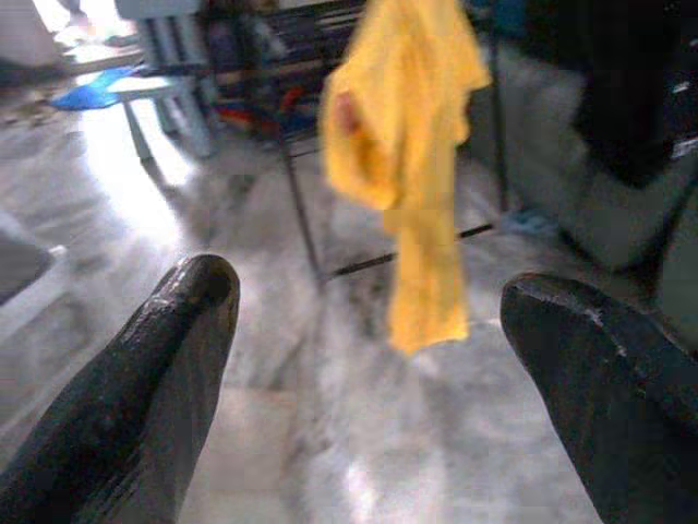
- measured distance point (211, 357) to point (231, 294) (mm): 16
- z offset point (334, 306) from point (629, 329) (mm): 983
- 3D distance between point (354, 392) and point (334, 306) (mm): 231
- sensor-to-point (380, 477) distance (mm): 771
- depth of point (354, 392) (mm): 889
- farther from viewpoint point (476, 347) vs point (211, 357): point (476, 347)
- distance camera to point (231, 294) (mm): 95
